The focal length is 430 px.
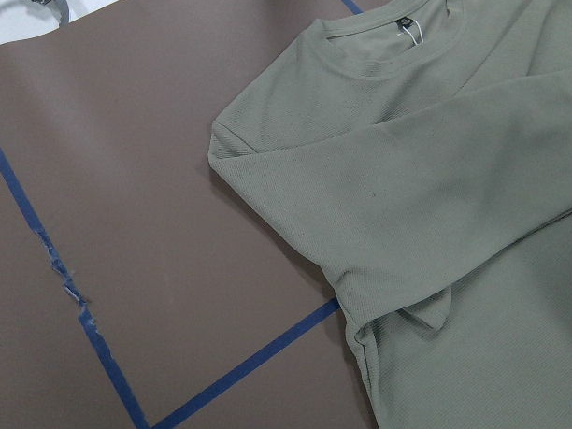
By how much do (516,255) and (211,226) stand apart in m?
0.277

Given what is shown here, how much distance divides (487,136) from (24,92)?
0.462 m

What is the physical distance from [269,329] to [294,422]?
0.243 feet

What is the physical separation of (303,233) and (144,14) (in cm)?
30.1

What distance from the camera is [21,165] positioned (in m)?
0.405

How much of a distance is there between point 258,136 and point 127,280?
0.180 m

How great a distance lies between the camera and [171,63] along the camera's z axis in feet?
1.486

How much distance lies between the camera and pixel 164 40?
1.518 feet

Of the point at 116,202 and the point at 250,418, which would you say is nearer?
the point at 250,418

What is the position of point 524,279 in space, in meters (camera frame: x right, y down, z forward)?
(0.212, 0.058, 0.386)

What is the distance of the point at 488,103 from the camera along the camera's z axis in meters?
0.442

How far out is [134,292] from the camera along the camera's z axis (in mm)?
369

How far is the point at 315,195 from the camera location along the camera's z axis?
40.7 centimetres

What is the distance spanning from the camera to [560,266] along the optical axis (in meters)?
0.392

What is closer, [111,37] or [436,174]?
[436,174]

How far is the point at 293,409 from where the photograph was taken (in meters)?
0.343

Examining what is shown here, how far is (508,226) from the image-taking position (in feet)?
1.307

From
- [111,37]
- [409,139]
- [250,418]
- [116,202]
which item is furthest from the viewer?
[111,37]

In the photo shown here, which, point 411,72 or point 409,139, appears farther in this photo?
point 411,72

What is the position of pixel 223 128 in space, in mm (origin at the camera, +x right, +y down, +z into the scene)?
(-61, -84, 426)

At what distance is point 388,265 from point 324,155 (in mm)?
123

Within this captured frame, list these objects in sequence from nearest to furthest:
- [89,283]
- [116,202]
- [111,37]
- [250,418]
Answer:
[250,418]
[89,283]
[116,202]
[111,37]

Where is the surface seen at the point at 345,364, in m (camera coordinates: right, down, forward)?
(0.049, 0.123, 0.357)
